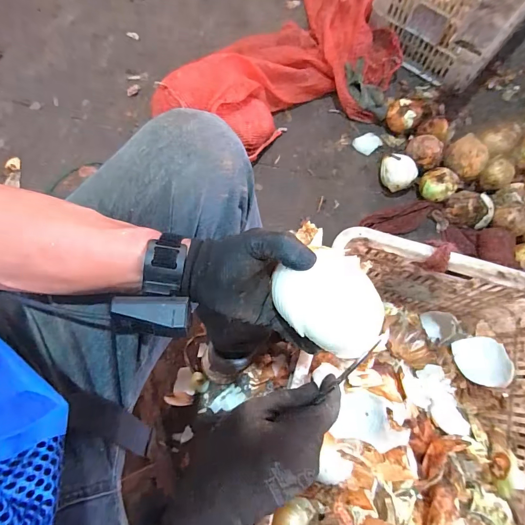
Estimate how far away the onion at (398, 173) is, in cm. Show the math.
Endpoints: (395, 153), (395, 192)
Real size ≈ 9.7 cm
Size in pixels = 192 - 153 = 39 px
Focal length ≈ 350 px
Depth = focal length * real size / size in pixels = 350 * 9.7 / 39 = 87.1 cm
